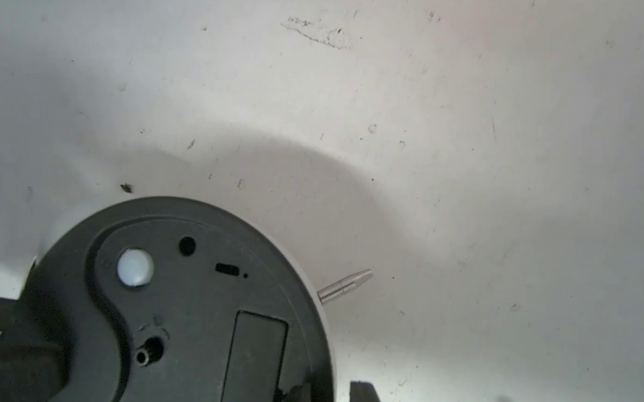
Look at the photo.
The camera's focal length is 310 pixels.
Q: Tell me the distance from the viewpoint to the spot at pixel (542, 72). Use inches. No need to be exact. Use a full sentence.
A: The spot at pixel (542, 72) lies at roughly 5 in from the camera.
Q: Where along the depth axis is the spot at pixel (303, 61), counting from the camera (inches)? No need to be exact. Use a full sentence.
A: The image puts the spot at pixel (303, 61) at a depth of 6 in.
Q: What's the spatial distance between the spot at pixel (155, 22) and the spot at pixel (536, 198) (inches)? No need to be exact. Use a full sentence.
A: The direct distance between the spot at pixel (155, 22) and the spot at pixel (536, 198) works out to 7 in.
